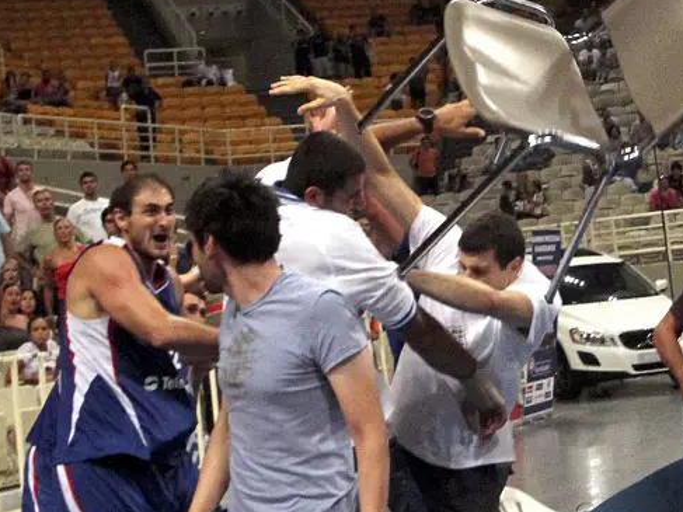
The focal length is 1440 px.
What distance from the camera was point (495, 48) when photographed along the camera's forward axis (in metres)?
3.23

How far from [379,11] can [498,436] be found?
2150cm

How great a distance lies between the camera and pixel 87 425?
12.6 ft

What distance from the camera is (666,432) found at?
384 inches

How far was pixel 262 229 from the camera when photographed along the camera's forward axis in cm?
286

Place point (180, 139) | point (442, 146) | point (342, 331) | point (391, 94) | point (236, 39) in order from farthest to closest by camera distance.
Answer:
1. point (236, 39)
2. point (180, 139)
3. point (442, 146)
4. point (391, 94)
5. point (342, 331)

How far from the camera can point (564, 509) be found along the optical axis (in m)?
7.29

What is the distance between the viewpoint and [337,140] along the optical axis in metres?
3.33

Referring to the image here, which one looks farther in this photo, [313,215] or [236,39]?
[236,39]

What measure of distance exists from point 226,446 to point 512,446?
3.29 ft

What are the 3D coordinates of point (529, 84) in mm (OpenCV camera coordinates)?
(417, -380, 3209)

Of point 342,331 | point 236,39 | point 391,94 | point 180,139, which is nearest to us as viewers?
point 342,331

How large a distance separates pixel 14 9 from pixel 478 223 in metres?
19.8

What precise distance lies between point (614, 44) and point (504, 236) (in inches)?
23.2

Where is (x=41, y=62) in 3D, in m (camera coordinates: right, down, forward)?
(-4.48, -2.89, 21.38)

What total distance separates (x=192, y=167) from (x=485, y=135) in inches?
612

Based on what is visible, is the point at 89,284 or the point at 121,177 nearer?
the point at 89,284

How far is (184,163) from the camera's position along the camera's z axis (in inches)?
778

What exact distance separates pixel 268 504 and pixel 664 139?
1167 millimetres

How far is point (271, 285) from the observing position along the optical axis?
2888 mm

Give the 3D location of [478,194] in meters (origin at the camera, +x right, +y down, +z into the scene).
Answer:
(0.30, -0.13, 3.13)

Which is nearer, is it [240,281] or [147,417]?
[240,281]

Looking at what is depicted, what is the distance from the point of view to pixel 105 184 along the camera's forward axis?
17.6 metres
